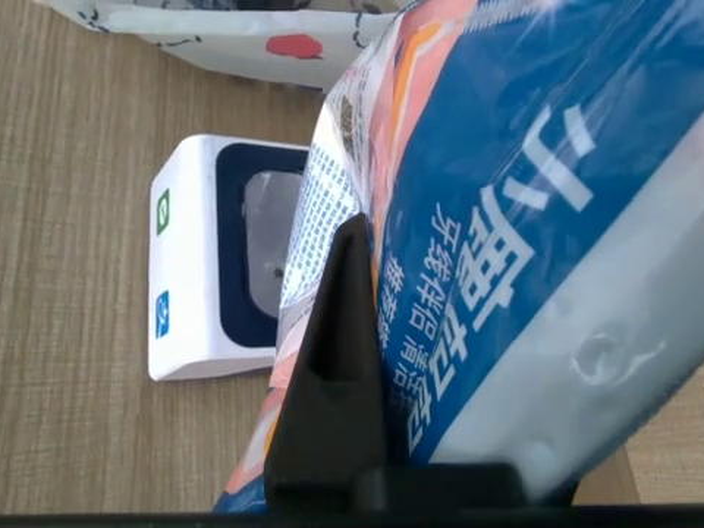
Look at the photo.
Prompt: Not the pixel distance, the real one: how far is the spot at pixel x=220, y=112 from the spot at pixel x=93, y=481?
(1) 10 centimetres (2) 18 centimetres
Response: 2

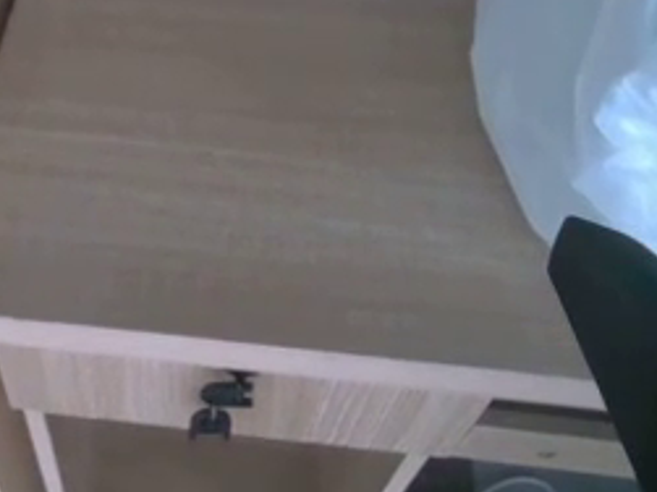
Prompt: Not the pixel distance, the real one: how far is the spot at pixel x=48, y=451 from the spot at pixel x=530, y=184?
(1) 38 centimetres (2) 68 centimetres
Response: 1

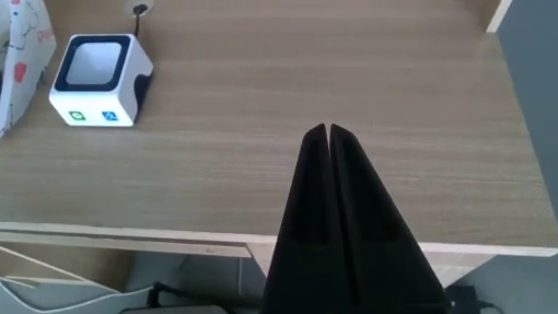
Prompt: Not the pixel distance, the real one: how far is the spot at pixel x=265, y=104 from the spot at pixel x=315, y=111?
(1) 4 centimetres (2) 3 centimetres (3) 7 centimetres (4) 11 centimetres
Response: 3

